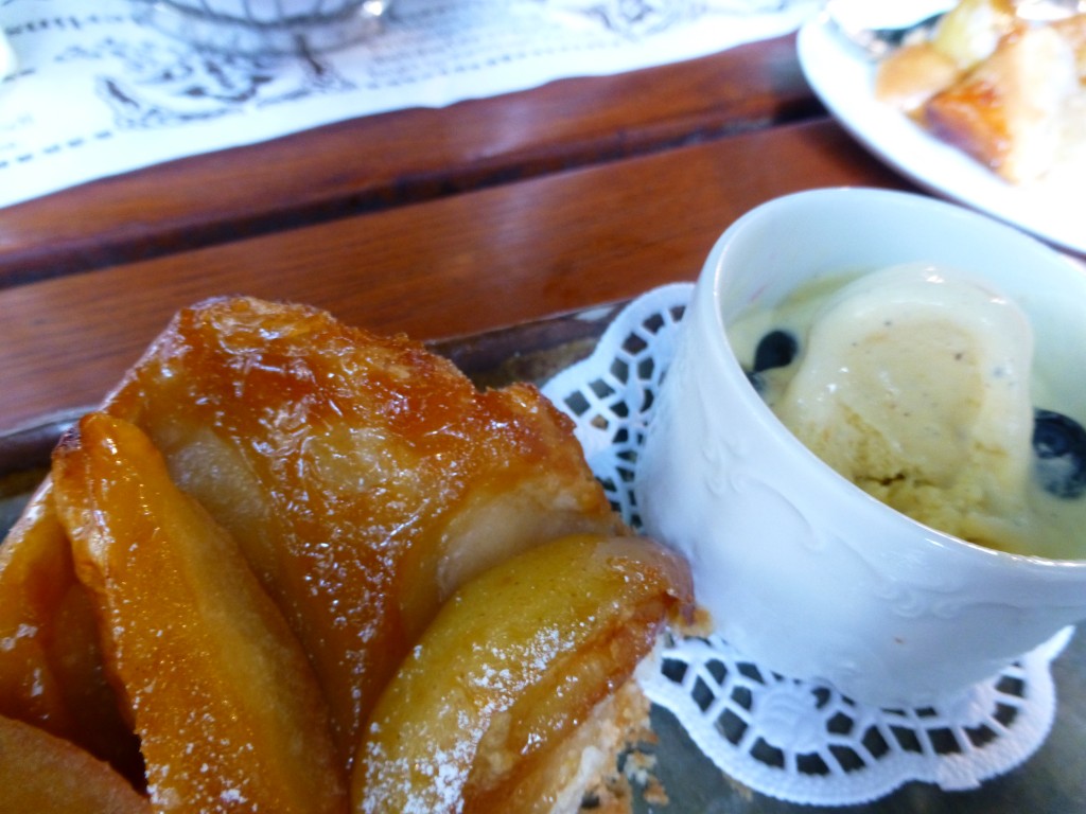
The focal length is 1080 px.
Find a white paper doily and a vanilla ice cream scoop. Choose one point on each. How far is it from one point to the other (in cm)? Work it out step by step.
White paper doily: pixel (765, 700), depth ≈ 17.7 cm
Vanilla ice cream scoop: pixel (920, 399), depth ≈ 16.9 cm
Difference across the image ≈ 5.5 cm
Depth difference = 17.7 − 16.9 = 0.8 cm
Total distance = √(difference across the image² + depth difference²) = √(5.5² + 0.8²) = 5.6 cm
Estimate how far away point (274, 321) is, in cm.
15.4
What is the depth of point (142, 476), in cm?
13.3
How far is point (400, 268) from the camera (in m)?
0.222
